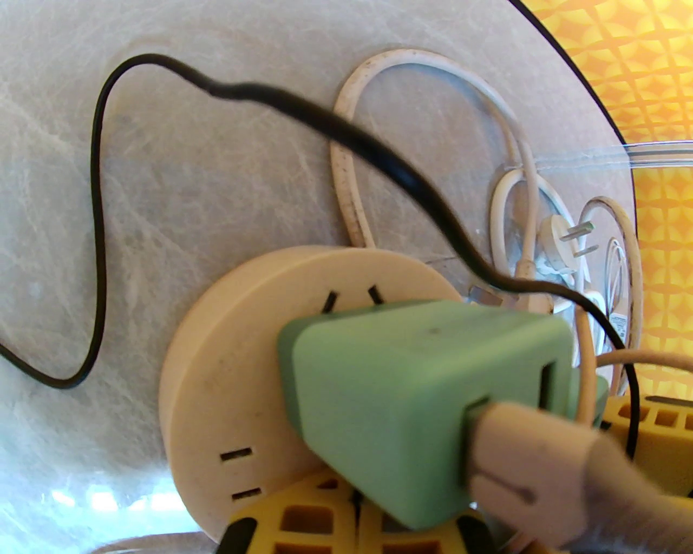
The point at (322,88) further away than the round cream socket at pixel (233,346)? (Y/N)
Y

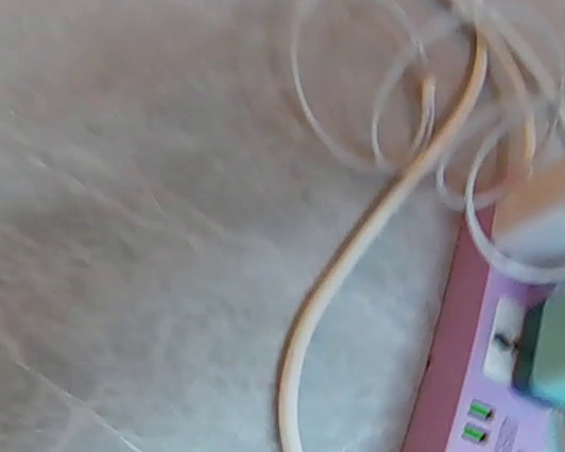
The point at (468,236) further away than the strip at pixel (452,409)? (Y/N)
Y

